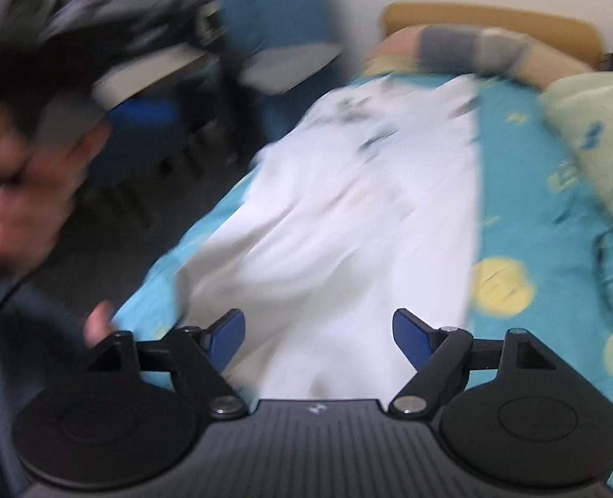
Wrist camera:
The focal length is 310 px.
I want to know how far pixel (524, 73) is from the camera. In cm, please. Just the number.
54.0
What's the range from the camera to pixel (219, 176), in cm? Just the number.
141.9
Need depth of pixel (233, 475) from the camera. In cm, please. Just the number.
4.0
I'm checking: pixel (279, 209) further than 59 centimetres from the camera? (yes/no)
no
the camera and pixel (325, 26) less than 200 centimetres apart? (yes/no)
yes
